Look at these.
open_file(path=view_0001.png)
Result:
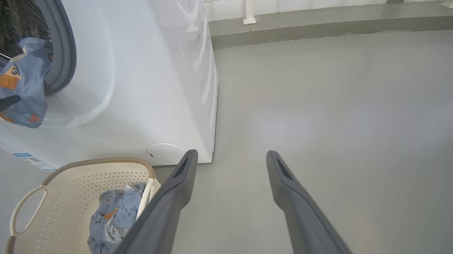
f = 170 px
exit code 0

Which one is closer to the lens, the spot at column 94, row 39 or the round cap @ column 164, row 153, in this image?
That's the spot at column 94, row 39.
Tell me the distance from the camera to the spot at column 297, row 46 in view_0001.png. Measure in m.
Looks like 0.854 meters.
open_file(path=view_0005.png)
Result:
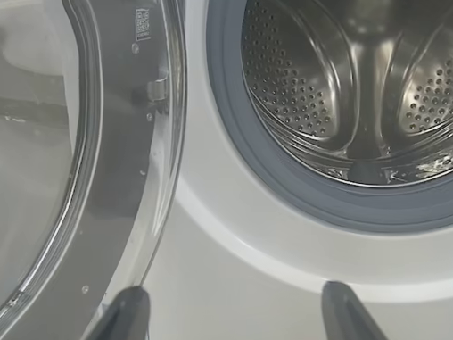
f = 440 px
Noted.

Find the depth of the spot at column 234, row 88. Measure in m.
Roughly 0.380 meters.
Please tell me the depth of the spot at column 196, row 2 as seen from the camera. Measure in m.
I'd estimate 0.347 meters.
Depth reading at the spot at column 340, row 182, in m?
The camera is 0.441 meters from the spot at column 340, row 182.
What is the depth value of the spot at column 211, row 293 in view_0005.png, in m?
It's 0.469 meters away.
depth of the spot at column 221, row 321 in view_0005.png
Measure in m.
Roughly 0.489 meters from the viewpoint.
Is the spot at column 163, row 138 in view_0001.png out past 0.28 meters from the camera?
yep
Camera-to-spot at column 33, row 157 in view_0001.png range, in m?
That's 0.462 meters.
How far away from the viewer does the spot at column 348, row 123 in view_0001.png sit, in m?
Close to 0.520 meters.
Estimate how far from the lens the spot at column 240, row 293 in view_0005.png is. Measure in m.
It's 0.462 meters away.
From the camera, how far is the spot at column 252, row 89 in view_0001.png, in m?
It's about 0.684 meters away.
